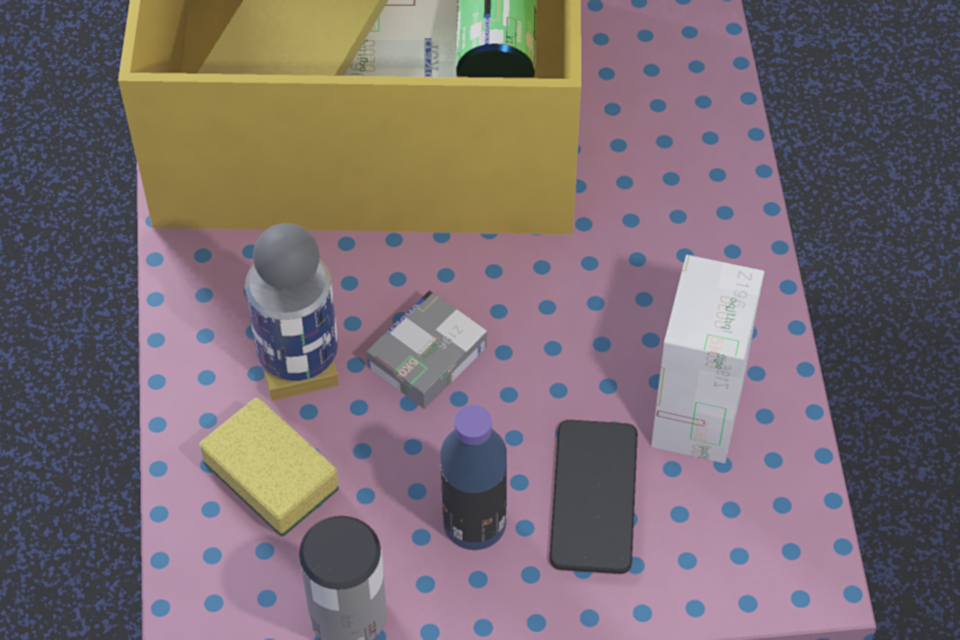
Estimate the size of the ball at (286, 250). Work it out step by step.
Actual size ~ 5.6 cm
Edge pixels: (286, 223), (286, 289)
Size in pixels = 289 - 223 = 66 px
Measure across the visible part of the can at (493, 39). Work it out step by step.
Actual size ~ 7.3 cm
Edge pixels: (457, 39), (535, 39)
Size in pixels = 535 - 457 = 78 px
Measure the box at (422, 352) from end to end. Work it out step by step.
Actual size ~ 9.2 cm
Edge pixels: (391, 384), (461, 313)
Size in pixels = sqrt((461 - 391)**2 + (384 - 313)**2) = 100 px
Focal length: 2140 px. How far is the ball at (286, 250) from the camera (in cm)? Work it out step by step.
Distance from the camera = focal length * actual size / size in pixels = 2140 * 5.6 / 66 = 181.6 cm
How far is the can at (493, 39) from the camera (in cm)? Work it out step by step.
Distance from the camera = focal length * actual size / size in pixels = 2140 * 7.3 / 78 = 200.3 cm
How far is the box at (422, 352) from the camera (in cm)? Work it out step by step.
Distance from the camera = focal length * actual size / size in pixels = 2140 * 9.2 / 100 = 196.9 cm
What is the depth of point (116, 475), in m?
2.92
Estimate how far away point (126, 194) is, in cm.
318.0
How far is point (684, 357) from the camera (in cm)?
177.1
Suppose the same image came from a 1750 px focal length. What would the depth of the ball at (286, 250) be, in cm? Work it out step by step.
Distance from the camera = focal length * actual size / size in pixels = 1750 * 5.6 / 66 = 148.5 cm
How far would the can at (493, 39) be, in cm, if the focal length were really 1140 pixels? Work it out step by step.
Distance from the camera = focal length * actual size / size in pixels = 1140 * 7.3 / 78 = 106.7 cm
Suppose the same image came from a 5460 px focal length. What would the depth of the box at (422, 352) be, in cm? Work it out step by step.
Distance from the camera = focal length * actual size / size in pixels = 5460 * 9.2 / 100 = 502.3 cm
